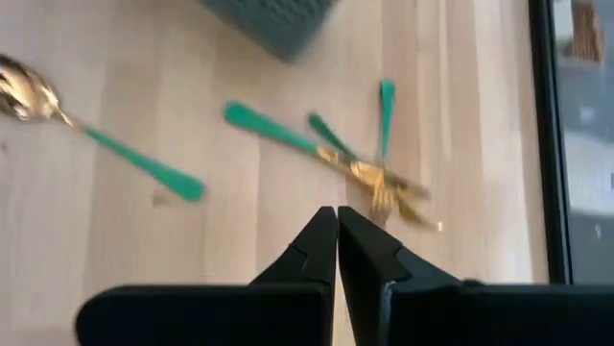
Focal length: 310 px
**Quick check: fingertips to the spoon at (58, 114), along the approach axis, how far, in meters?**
0.166 m

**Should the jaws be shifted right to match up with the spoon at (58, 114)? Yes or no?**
No

